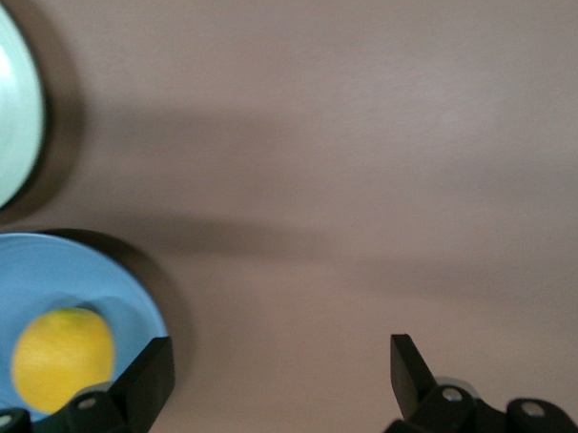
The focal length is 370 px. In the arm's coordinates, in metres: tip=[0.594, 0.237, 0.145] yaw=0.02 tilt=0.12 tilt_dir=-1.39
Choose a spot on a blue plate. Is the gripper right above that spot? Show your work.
Blue plate: pixel (87, 272)
Going straight down, the gripper lands at: (289, 237)
Offset right in the picture ≈ -0.164 m
Offset up in the picture ≈ -0.023 m
Picture right, in the arm's axes = (cos(yaw), sin(yaw)) = (cos(0.02), sin(0.02)) = (1.000, 0.020)
Picture up, in the arm's axes = (-sin(yaw), cos(yaw)) = (-0.020, 1.000)
Move = offset right * picture right + offset up * picture up = -0.164 * (1.000, 0.020) + (-0.023) * (-0.020, 1.000) = (-0.164, -0.026) m
Goal = tip + move = (0.594, 0.237) + (-0.164, -0.026) = (0.430, 0.211) m
Distance to move = sqrt((-0.164)^2 + (-0.026)^2) = 0.166 m
Lined up (within 0.02 m)? 0.166 >= 0.02, so no
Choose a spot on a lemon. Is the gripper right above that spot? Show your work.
Lemon: pixel (62, 358)
Going straight down, the gripper lands at: (289, 237)
Offset right in the picture ≈ -0.167 m
Offset up in the picture ≈ -0.073 m
Picture right, in the arm's axes = (cos(yaw), sin(yaw)) = (cos(0.02), sin(0.02)) = (1.000, 0.020)
Picture up, in the arm's axes = (-sin(yaw), cos(yaw)) = (-0.020, 1.000)
Move = offset right * picture right + offset up * picture up = -0.167 * (1.000, 0.020) + (-0.073) * (-0.020, 1.000) = (-0.166, -0.076) m
Goal = tip + move = (0.594, 0.237) + (-0.166, -0.076) = (0.428, 0.161) m
Distance to move = sqrt((-0.166)^2 + (-0.076)^2) = 0.183 m
Lined up (within 0.02 m)? 0.183 >= 0.02, so no
